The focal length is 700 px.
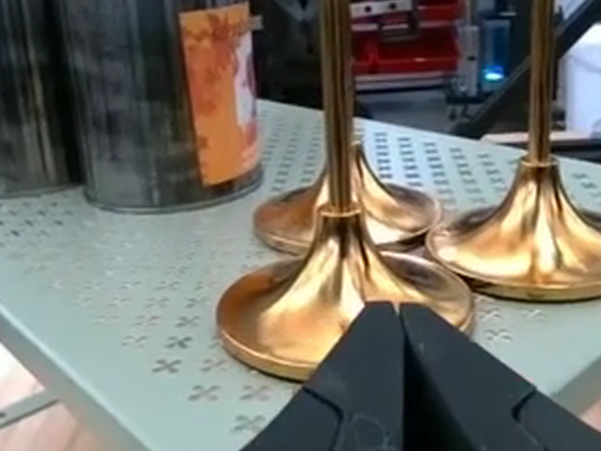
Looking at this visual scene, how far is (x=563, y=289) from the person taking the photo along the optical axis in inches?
7.20

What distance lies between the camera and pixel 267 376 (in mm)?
161

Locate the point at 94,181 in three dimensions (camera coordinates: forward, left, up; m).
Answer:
(0.280, 0.081, 0.018)

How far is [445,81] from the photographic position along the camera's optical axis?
477.4 cm

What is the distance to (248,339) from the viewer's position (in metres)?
0.17

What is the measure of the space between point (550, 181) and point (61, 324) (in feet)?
0.47

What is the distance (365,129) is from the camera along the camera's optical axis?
1.228 feet

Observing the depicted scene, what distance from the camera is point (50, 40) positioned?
28.6 cm

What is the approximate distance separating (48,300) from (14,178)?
0.11m

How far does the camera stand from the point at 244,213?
26.9cm

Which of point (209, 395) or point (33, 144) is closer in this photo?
point (209, 395)

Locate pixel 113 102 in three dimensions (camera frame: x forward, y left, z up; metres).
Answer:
(0.261, 0.068, 0.045)

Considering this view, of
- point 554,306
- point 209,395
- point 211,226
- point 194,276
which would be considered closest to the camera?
point 209,395

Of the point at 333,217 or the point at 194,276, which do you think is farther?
the point at 194,276

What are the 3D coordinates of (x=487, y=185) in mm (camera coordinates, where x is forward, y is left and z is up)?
(281, -76, 16)

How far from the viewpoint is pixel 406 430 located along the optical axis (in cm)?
8.6

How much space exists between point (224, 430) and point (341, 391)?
7.6 centimetres

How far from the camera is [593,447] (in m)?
0.06

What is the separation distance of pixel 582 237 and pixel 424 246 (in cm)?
5.0

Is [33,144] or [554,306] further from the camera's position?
[33,144]

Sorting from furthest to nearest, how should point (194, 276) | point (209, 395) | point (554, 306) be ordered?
point (194, 276) → point (554, 306) → point (209, 395)

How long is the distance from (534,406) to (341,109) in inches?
4.62

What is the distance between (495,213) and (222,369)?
97 millimetres
